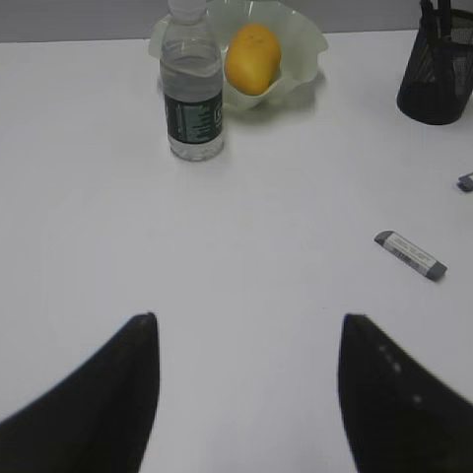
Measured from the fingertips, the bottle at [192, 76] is 35.8 centimetres away.
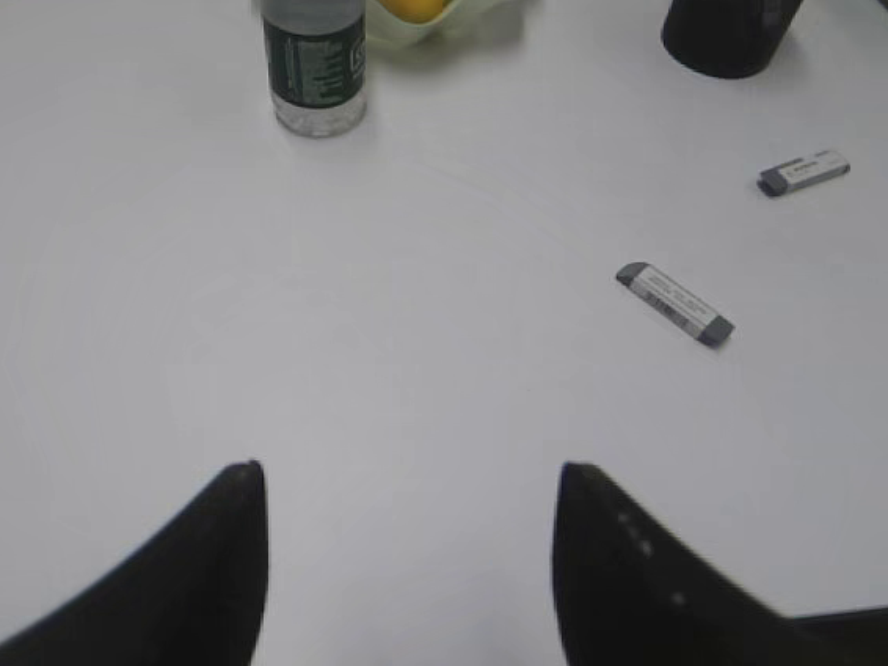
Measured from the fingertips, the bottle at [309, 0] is 34.7 centimetres away.
